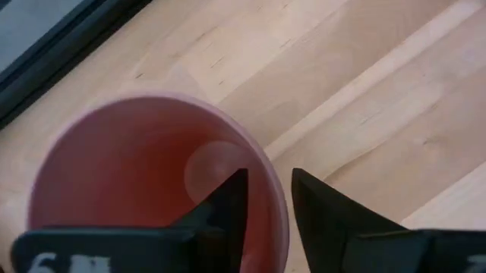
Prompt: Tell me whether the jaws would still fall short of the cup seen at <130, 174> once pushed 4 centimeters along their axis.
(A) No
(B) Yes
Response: A

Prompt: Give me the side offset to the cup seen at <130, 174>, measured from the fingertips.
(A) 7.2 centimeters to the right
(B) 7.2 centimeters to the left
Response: B

